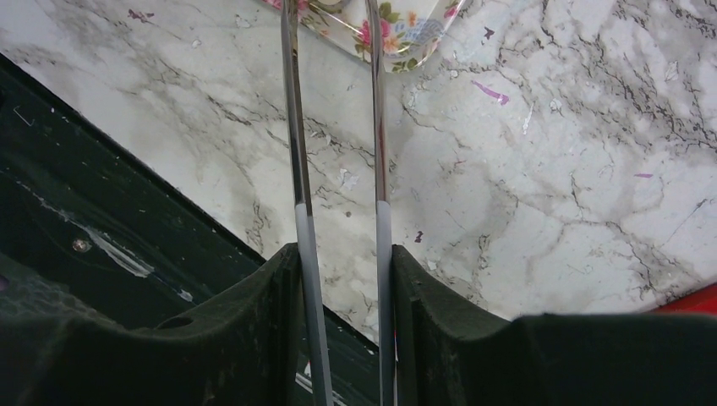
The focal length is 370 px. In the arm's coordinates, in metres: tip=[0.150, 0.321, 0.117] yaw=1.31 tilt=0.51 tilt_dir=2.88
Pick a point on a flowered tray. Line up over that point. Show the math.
Flowered tray: at (417, 20)
Spot straight below the gripper: (353, 177)
Gap right in the image: about 0.038 m
Gap up in the image: about 0.094 m
Image right, in the arm's axes = (cos(yaw), sin(yaw)) = (cos(1.31), sin(1.31)) = (0.258, 0.966)
Image up, in the arm's axes = (-sin(yaw), cos(yaw)) = (-0.966, 0.258)
Move = gap right * image right + gap up * image up = 0.038 * (0.258, 0.966) + 0.094 * (-0.966, 0.258) = (-0.081, 0.061) m
Target = tip + move = (0.150, 0.321) + (-0.081, 0.061) = (0.069, 0.382) m
Distance to move = sqrt((-0.081)^2 + 0.061^2) = 0.101 m
Already lined up (within 0.02 m)? 0.101 >= 0.02, so no
